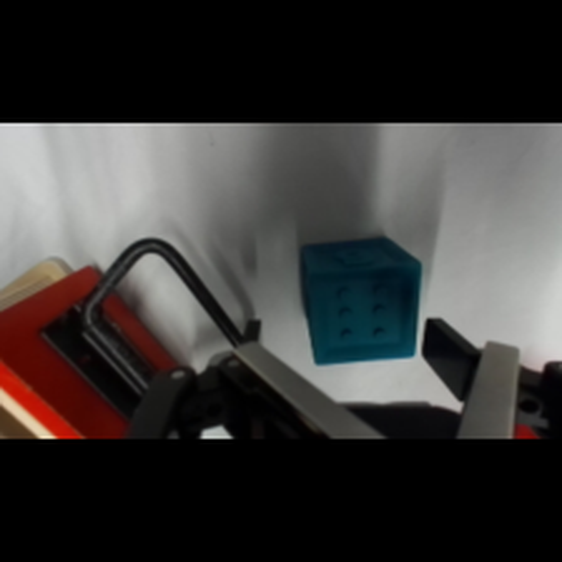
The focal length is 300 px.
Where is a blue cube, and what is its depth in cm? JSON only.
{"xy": [362, 297], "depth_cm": 15.7}
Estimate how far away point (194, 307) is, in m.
0.208
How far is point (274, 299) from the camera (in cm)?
20.7
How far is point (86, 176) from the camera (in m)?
0.179
